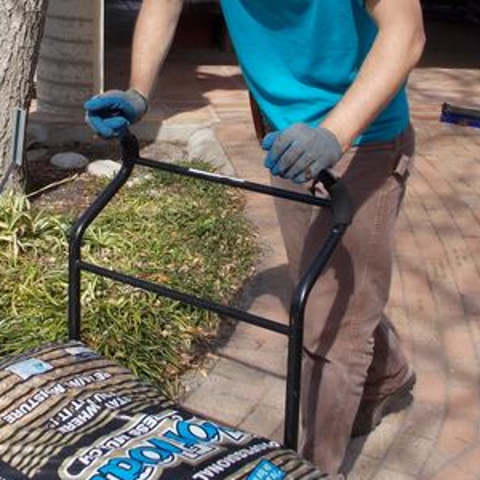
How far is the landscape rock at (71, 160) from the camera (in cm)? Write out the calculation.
Endpoints: (49, 161), (88, 161)
True size ≈ 23.1 cm
Size in the image = 88 − 49 = 39 px
Focal length ≈ 1020 px
Distance from the camera = focal length × true size ÷ size in the image = 1020 × 23.1 ÷ 39 = 604.2 cm
